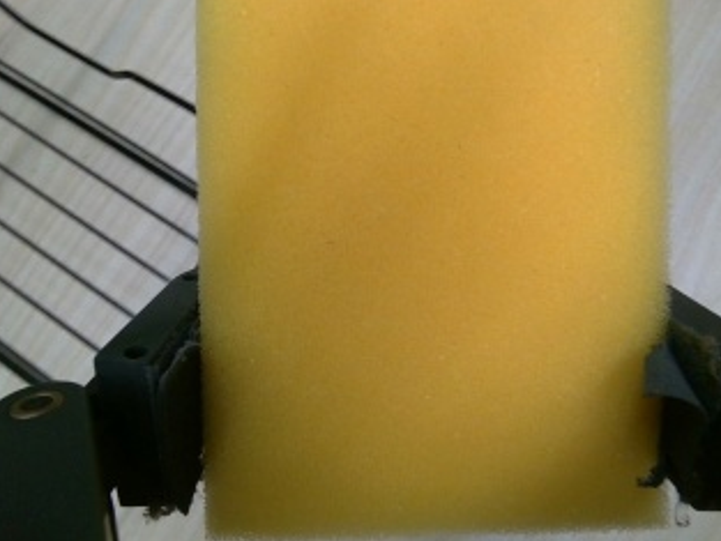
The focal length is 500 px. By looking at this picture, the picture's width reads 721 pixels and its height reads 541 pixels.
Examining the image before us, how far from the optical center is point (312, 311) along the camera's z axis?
7.2 cm

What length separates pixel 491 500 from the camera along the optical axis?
0.073 m

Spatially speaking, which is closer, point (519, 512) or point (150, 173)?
point (519, 512)

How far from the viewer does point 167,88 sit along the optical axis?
24.0cm

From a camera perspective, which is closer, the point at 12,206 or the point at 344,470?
the point at 344,470

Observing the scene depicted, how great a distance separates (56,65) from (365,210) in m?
0.251

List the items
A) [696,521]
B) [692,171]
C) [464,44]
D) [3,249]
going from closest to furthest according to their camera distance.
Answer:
[464,44]
[696,521]
[692,171]
[3,249]

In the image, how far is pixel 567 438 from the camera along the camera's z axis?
0.238 ft

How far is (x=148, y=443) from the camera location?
6.8 cm

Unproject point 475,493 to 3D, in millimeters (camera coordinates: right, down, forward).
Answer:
(17, 33, 73)

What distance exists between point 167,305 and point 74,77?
222mm

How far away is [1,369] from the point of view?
21.8cm

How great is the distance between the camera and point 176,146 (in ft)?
0.765

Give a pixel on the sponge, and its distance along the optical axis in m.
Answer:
(431, 256), 0.071 m

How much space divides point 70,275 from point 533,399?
0.218 meters

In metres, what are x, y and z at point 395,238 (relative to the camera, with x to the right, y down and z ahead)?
(0.005, -0.005, 0.071)

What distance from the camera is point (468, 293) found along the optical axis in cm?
7.1

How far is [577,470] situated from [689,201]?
0.181m
